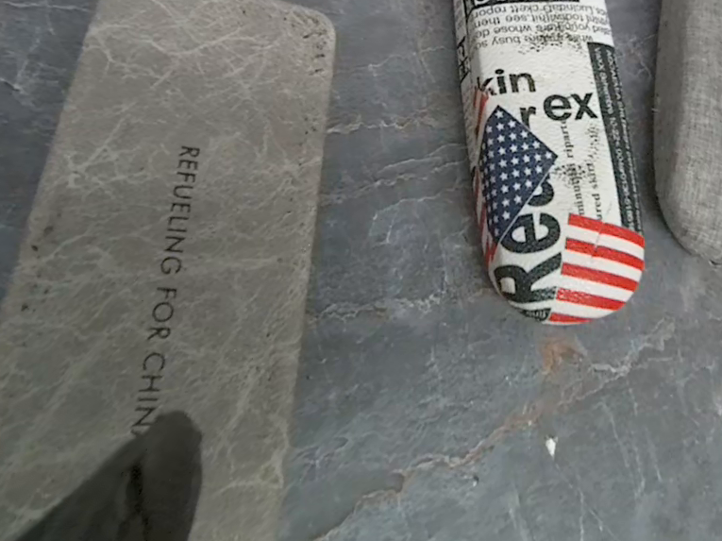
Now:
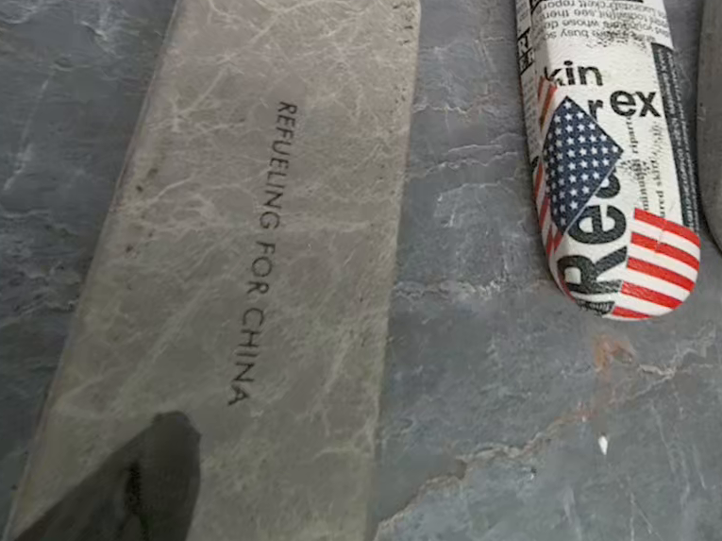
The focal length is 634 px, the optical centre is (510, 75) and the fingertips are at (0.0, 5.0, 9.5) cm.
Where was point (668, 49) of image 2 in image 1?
[608, 46]
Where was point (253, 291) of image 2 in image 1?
[154, 336]
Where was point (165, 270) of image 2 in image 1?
[62, 325]
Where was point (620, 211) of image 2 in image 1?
[554, 218]
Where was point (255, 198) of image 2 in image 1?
[155, 245]
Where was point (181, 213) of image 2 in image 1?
[78, 268]
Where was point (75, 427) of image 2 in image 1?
out of view
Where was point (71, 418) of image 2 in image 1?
out of view
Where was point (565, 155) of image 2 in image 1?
[497, 165]
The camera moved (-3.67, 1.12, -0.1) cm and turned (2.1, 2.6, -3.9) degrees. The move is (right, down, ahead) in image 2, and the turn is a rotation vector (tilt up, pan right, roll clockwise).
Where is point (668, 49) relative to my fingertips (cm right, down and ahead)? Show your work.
Match in image 1: (608, 46)
Lens distortion: small
With the camera's turn undone = (608, 46) rotated by (-2.1, -2.6, 3.9) degrees = (580, 75)
Disparity in x = 580 - 668 = -88 px
Pixels from centre = 580 - 510 = 70 px
Depth = (focal length * move right - pixels from centre * move ahead) / disparity = (634 * (-3.67) - 70 * (-0.1)) / (-88) = (-2326.78 - (-7)) / (-88) = -2319.78 / (-88) = 26.4 cm
Right of the camera = (x - centre x) * depth / focal length = (668 - 510) * 26.4 / 634 = 6.6 cm
Down from the camera = (y - centre y) * depth / focal length = (49 - 75) * 26.4 / 634 = -1.1 cm
From the fingertips = (right, down, depth) - fingertips = (6.6, -1.1, 26.4) - (0.0, 5.0, 9.5) = (6.6, -6.1, 16.9) cm
Would closing now pinch that exact spot? no
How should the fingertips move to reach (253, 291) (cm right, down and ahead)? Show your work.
Match in image 1: (154, 336)
Lens distortion: small
With the camera's turn undone = (154, 336) rotated by (-2.1, -2.6, 3.9) degrees = (90, 344)
Disparity in x = 90 - 253 = -163 px
Pixels from centre = 90 - 510 = -420 px
Depth = (focal length * move right - pixels from centre * move ahead) / disparity = (634 * (-3.67) - (-420) * (-0.1)) / (-163) = (-2326.78 - 42) / (-163) = -2368.78 / (-163) = 14.5 cm
Right of the camera: about -5.9 cm
Down from the camera: about 4.6 cm
From the fingertips = (right, down, depth) - fingertips = (-5.9, 4.6, 14.5) - (0.0, 5.0, 9.5) = (-5.9, -0.4, 5.0) cm
Would closing now pinch that exact spot? no
